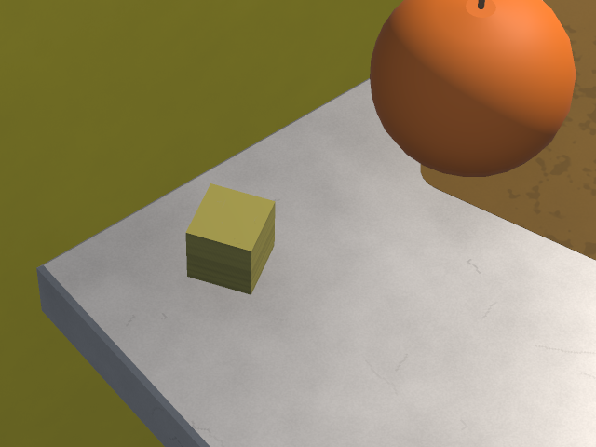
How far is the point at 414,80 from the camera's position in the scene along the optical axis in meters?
0.73

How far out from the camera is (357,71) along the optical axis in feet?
3.68

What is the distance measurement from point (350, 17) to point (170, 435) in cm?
42.1

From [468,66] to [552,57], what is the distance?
34 mm

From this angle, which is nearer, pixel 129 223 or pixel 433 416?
pixel 433 416

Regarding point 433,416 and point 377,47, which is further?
point 377,47

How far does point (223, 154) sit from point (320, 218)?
33.0 centimetres

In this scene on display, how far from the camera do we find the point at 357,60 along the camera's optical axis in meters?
1.11

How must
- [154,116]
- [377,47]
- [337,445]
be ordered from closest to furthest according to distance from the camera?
[337,445] < [377,47] < [154,116]

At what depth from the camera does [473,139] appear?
73.2 cm

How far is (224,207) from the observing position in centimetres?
73.0

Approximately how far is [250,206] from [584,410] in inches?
5.56

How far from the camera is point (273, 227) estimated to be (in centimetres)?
74.2

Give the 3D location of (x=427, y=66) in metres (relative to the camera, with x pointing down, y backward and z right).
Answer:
(-0.057, -0.728, 0.047)

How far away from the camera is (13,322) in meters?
1.06

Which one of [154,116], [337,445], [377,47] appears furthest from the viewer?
[154,116]

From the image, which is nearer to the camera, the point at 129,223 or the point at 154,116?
the point at 129,223

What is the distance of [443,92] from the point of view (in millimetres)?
726

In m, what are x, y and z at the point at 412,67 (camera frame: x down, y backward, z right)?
(-0.057, -0.732, 0.042)

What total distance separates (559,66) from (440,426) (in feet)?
0.47

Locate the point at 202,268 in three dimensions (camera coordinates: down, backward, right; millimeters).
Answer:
(17, -735, -35)

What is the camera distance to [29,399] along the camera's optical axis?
3.650 ft
